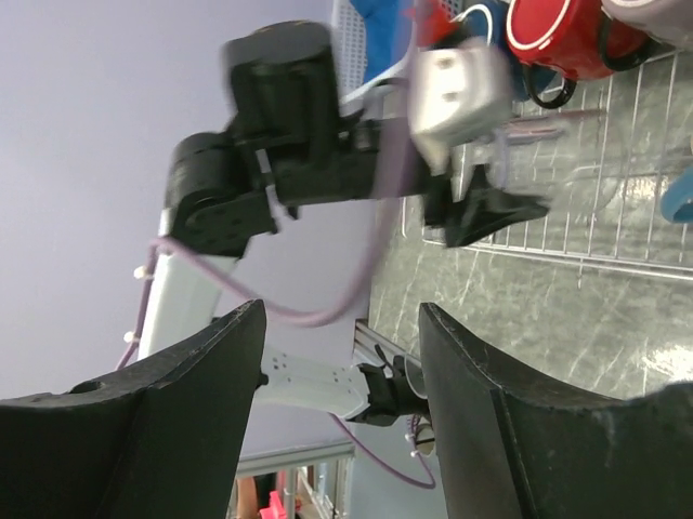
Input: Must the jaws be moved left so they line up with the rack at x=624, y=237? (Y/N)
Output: N
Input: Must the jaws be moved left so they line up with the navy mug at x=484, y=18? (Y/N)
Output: N
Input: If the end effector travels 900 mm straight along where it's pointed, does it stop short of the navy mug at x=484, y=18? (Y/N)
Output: N
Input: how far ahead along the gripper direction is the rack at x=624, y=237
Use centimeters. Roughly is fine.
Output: It's 20 cm.
